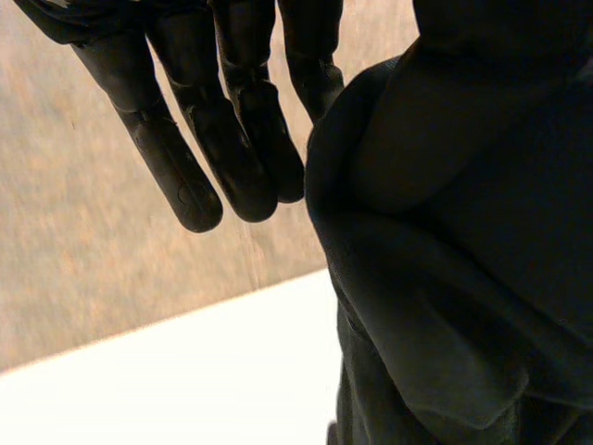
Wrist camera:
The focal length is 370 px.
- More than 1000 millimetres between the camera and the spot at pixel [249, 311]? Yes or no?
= No.
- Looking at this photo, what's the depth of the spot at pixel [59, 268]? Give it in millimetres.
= 610
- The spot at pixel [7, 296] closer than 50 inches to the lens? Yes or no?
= Yes.
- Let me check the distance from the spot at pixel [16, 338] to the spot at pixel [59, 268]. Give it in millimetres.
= 132
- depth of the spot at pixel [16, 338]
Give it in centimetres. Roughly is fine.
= 60
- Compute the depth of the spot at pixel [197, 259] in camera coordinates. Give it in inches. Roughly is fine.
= 28
